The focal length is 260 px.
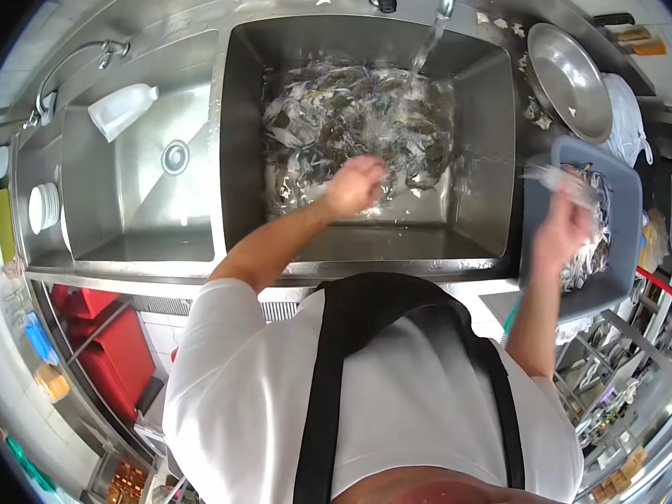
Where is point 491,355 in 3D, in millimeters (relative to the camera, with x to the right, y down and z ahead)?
(168, 114, 228)

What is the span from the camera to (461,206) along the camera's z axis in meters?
0.716

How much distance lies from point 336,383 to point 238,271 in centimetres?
25.3

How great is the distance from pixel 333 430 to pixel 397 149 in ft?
2.312

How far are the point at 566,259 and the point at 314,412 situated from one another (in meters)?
0.355

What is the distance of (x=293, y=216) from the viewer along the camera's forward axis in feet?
1.422

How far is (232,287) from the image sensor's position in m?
0.317

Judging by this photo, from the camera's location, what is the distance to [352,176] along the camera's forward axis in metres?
0.474

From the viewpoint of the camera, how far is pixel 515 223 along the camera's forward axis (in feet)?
1.526

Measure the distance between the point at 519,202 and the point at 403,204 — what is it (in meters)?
0.381

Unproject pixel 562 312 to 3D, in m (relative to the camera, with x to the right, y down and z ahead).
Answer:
(0.582, 0.159, 0.463)

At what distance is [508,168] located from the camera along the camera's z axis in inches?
18.45

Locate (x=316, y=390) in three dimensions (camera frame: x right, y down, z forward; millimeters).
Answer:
(-16, 105, 178)

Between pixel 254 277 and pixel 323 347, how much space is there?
22.0 cm

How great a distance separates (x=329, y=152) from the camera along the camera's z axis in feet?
2.302

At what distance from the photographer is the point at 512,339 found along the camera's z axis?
0.333 metres

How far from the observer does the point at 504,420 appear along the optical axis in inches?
5.91

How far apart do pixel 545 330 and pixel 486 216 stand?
0.386 m
